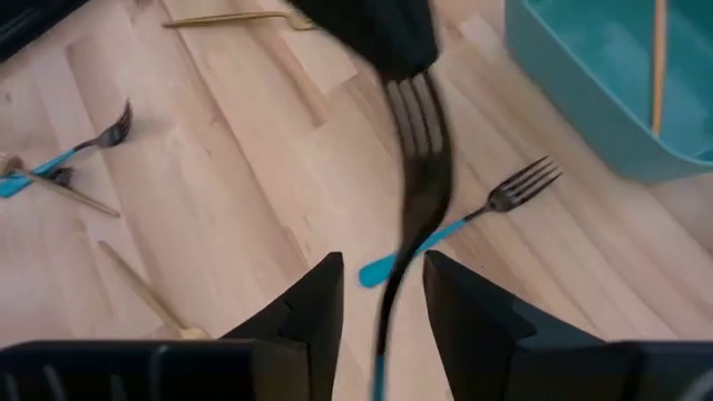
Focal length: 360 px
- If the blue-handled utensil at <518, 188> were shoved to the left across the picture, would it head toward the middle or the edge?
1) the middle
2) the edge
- 1) the middle
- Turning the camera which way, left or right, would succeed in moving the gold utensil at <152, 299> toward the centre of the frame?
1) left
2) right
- 1) left
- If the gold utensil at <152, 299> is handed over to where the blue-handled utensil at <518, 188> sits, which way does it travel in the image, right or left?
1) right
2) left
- 1) right
